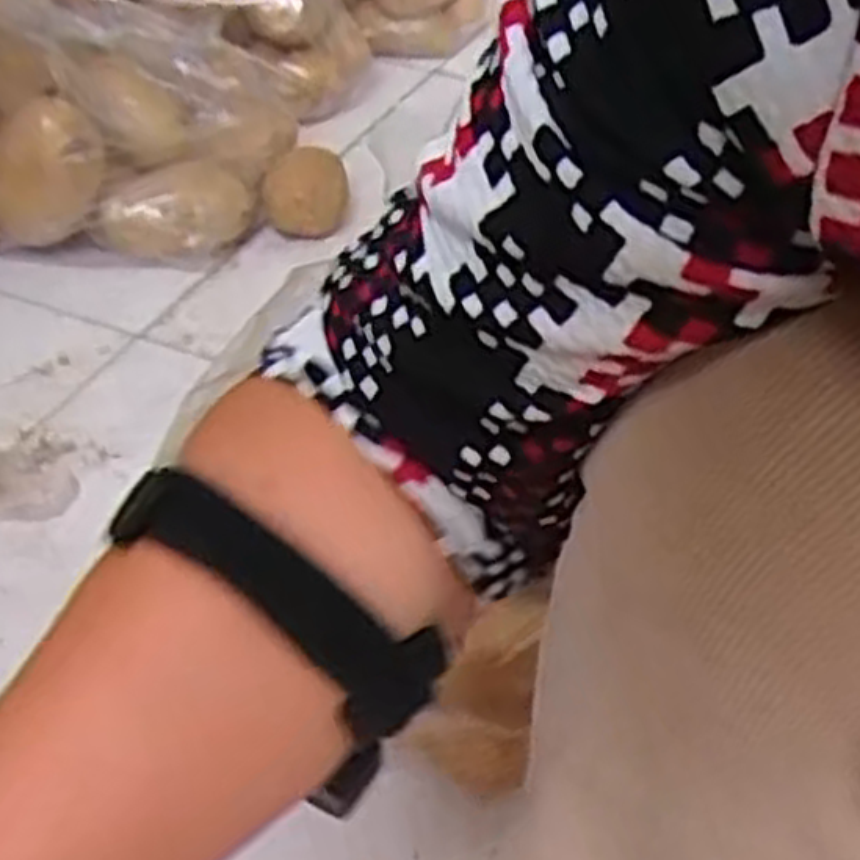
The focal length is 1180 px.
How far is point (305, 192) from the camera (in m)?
1.046
